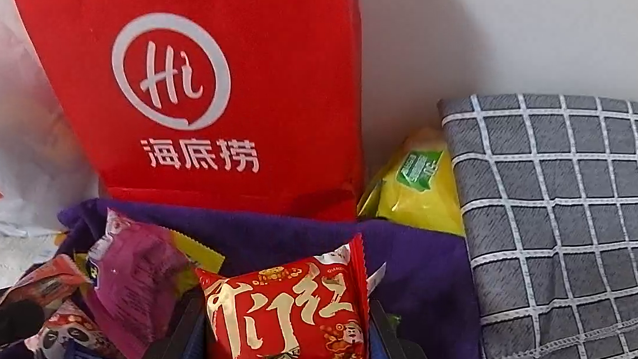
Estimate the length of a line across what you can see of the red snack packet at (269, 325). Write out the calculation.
True size ≈ 5.0 cm
Endpoints: (207, 334), (368, 311)
Size in the image = sqrt((368 - 207)^2 + (334 - 311)^2) = 163 px
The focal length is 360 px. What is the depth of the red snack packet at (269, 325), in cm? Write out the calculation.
Distance = focal length * true size / size in the image = 360 * 5.0 / 163 = 11.0 cm
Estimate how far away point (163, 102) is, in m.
0.223
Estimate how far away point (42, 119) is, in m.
0.271
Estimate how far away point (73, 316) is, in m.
0.225
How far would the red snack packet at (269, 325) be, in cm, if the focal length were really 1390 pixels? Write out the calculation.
Distance = focal length * true size / size in the image = 1390 * 5.0 / 163 = 42.6 cm
